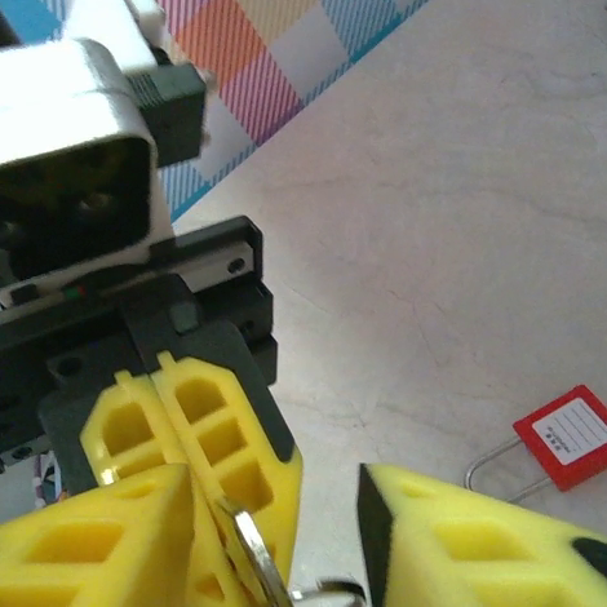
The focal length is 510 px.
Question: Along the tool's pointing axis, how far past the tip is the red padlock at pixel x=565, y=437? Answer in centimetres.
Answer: 14.2 centimetres

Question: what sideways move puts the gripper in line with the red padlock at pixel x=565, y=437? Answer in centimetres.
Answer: 15.7 centimetres right

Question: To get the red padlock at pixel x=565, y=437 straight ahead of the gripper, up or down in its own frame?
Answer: down

